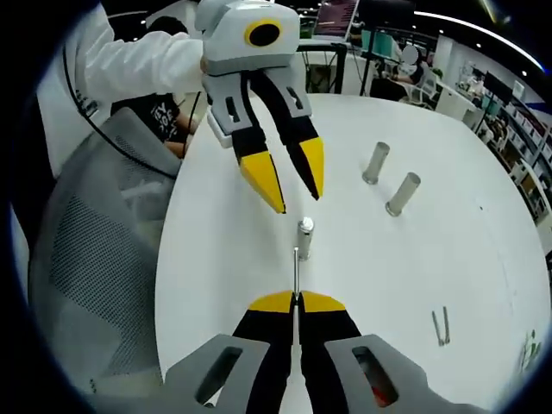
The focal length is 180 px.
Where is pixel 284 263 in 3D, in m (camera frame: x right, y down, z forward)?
(-0.003, 0.055, 0.189)

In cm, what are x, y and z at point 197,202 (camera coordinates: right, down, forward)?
(-12.8, -1.3, 23.8)

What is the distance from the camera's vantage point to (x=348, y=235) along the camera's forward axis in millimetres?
206

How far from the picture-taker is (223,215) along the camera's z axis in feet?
0.740

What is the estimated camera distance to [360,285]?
0.171 meters

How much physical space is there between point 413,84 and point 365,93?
2.573 ft

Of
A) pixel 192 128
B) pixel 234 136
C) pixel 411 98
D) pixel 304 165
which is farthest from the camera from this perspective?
pixel 411 98

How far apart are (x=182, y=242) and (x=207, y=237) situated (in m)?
0.036

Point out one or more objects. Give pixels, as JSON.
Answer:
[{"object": "mesh chair", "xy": [95, 234]}, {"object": "cotter pin", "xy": [296, 272]}]

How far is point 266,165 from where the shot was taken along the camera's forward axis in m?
0.125

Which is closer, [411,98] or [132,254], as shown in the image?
[132,254]

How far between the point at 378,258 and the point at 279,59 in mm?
226

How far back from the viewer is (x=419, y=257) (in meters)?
0.183

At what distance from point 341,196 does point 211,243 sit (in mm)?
177

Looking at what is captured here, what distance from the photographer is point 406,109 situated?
1.536 ft

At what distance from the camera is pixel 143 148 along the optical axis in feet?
0.716

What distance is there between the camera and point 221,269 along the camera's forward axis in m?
0.184

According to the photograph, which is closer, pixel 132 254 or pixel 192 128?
pixel 132 254
